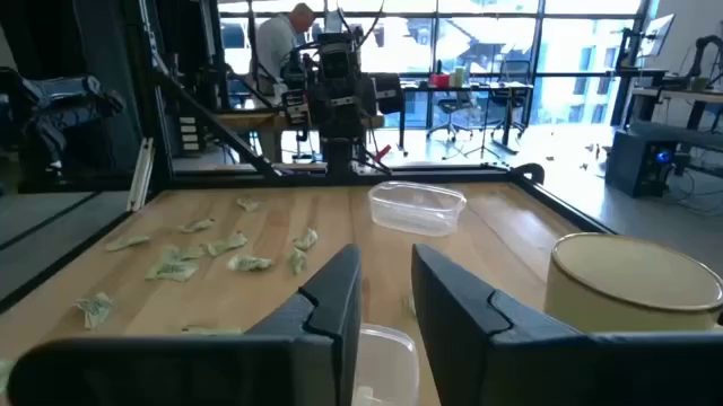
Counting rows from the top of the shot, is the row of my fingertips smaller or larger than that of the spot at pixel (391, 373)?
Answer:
smaller
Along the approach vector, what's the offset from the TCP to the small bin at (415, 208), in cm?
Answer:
41.4
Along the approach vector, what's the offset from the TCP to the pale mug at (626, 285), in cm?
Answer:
9.3
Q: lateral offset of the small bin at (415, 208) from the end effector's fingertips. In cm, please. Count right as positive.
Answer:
7.0
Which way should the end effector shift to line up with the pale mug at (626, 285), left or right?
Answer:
right
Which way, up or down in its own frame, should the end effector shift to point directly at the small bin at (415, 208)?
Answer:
down
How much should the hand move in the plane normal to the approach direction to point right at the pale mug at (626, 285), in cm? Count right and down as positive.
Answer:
(15.0, 7.0)
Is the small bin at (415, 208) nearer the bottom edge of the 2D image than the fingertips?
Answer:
no
